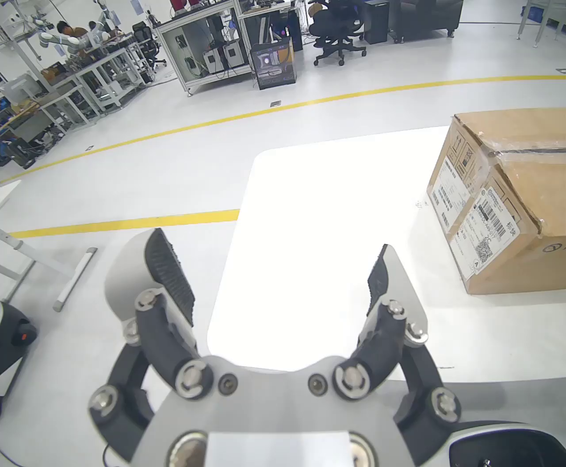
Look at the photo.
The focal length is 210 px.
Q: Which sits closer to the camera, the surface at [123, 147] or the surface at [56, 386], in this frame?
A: the surface at [56, 386]
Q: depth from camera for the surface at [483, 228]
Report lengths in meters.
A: 0.28 m
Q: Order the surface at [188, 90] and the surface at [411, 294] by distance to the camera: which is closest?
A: the surface at [411, 294]
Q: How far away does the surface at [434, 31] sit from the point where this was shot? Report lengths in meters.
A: 2.65 m
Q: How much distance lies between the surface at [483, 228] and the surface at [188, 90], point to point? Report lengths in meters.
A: 3.68 m
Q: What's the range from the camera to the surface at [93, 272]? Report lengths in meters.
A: 1.28 m
